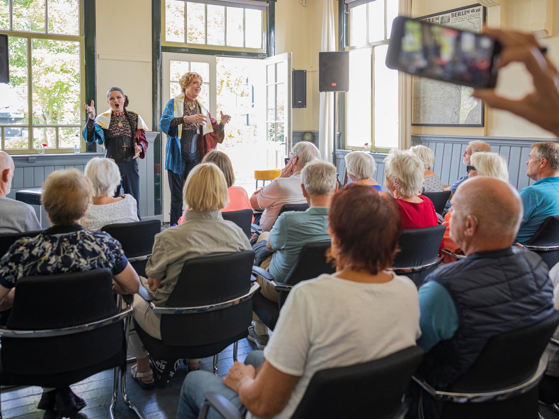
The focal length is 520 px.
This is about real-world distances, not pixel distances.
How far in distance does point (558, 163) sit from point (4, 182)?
3.37 metres

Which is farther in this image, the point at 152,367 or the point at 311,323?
the point at 152,367

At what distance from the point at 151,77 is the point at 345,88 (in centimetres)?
273

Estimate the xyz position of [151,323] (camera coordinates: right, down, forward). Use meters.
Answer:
(-0.59, 0.52, 2.39)

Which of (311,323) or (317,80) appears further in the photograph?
(317,80)

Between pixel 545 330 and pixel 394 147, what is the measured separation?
5997 millimetres

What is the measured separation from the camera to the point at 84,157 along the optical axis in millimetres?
6837

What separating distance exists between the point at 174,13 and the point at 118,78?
1291mm

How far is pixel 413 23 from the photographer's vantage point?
0.80m

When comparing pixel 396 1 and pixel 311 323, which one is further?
pixel 396 1

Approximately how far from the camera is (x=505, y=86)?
32.3 inches

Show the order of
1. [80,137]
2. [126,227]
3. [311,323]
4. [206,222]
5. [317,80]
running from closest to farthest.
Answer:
[311,323] < [206,222] < [126,227] < [80,137] < [317,80]

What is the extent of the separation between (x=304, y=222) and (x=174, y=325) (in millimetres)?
809

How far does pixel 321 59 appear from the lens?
295 inches

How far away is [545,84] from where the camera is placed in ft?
2.17

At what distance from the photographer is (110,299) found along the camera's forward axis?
2.09 m

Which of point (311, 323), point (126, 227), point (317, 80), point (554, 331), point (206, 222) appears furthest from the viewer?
point (317, 80)

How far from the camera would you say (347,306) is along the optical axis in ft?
4.19

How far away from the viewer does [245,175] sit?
12.2 metres

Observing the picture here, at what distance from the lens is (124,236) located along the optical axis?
3082 mm

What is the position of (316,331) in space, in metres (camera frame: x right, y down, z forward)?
(0.09, 0.29, 1.26)

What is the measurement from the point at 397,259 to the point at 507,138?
11.3 feet

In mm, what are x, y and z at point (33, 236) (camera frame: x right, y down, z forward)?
(-1218, 135, 2607)
